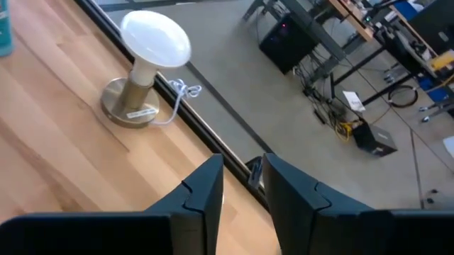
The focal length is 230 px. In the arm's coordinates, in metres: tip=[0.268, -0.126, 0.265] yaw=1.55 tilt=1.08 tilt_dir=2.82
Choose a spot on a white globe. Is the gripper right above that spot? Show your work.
White globe: pixel (152, 42)
Where the gripper would land: (132, 250)
Offset right in the image ~ -0.056 m (measured in the arm's xy plane; from this camera angle, the point appears right of the landing spot)
Offset up in the image ~ 0.205 m
Image right, in the arm's axes = (cos(yaw), sin(yaw)) = (cos(1.55), sin(1.55)) = (0.021, 1.000)
Image up, in the arm's axes = (-sin(yaw), cos(yaw)) = (-1.000, 0.021)
Move = offset right * image right + offset up * image up = -0.056 * (0.021, 1.000) + 0.205 * (-1.000, 0.021) = (-0.206, -0.052) m
Goal = tip + move = (0.268, -0.126) + (-0.206, -0.052) = (0.062, -0.178) m
Distance to move = sqrt((-0.206)**2 + (-0.052)**2) = 0.212 m
Lined up (within 0.02 m)? 0.212 >= 0.02, so no
